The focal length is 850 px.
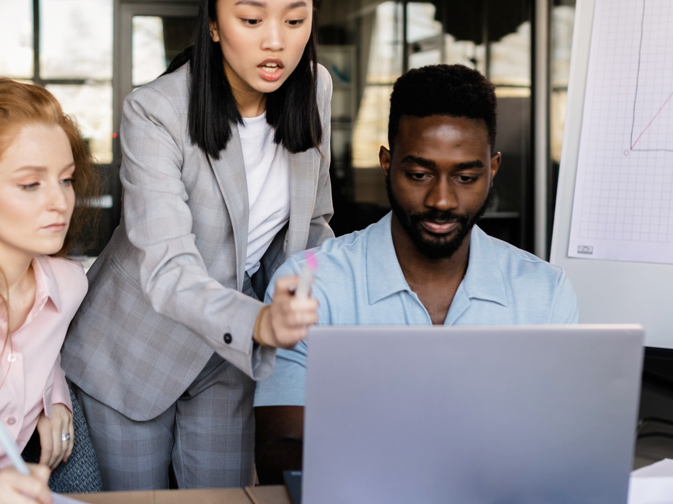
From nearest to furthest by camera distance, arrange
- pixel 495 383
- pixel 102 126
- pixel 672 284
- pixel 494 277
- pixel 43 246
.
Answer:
pixel 495 383 → pixel 43 246 → pixel 494 277 → pixel 672 284 → pixel 102 126

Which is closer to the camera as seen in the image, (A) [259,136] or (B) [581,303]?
(A) [259,136]

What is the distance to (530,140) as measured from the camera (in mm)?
4683

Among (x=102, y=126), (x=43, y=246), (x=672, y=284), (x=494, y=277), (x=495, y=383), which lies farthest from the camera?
(x=102, y=126)

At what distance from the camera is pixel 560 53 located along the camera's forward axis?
4435 millimetres

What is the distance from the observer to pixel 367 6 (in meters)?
5.19

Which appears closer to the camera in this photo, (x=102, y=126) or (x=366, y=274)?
(x=366, y=274)

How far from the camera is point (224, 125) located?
5.02ft

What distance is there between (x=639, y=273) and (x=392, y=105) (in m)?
0.72

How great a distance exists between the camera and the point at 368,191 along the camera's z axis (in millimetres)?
5189

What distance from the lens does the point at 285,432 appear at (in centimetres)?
143

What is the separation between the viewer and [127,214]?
4.72 ft

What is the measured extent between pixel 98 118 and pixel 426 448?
15.0 ft

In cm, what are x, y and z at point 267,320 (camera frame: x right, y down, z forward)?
(-9, 9, 109)

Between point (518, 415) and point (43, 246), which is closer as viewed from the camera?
point (518, 415)

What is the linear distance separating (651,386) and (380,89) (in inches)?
90.0

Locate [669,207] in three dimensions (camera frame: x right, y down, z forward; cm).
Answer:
(72, -10, 188)

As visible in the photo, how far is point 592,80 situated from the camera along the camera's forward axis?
6.54ft

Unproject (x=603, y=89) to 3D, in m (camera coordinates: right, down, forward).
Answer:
(0.61, -0.37, 1.98)

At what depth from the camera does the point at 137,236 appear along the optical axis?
1363 millimetres

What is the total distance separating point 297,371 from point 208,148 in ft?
1.41

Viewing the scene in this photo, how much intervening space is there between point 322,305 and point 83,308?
0.49 meters

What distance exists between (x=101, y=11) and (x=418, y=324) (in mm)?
4107
